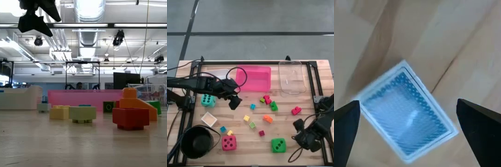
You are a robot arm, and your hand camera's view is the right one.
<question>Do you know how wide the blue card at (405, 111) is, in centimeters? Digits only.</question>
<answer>9.3</answer>
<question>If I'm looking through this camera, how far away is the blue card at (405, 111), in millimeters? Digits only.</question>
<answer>150</answer>
